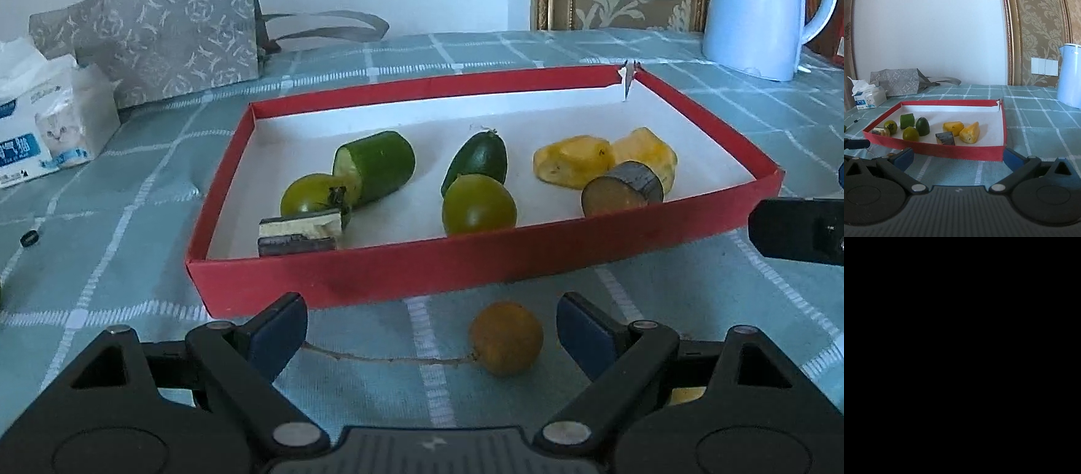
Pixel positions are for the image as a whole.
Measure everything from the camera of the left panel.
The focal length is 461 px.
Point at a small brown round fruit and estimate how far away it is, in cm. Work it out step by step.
Pixel: (507, 337)
Opposite edges: (480, 363), (533, 313)
Size in pixels = √((533 − 480)² + (363 − 313)²) = 73 px
True size ≈ 2.6 cm
Distance = focal length × true size ÷ size in pixels = 461 × 2.6 ÷ 73 = 16.4 cm
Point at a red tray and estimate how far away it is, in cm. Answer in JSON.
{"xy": [437, 265], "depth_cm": 18.5}
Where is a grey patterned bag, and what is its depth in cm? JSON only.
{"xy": [154, 44], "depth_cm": 41.8}
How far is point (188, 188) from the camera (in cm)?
28.1
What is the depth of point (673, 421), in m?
0.056
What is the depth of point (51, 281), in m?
0.199
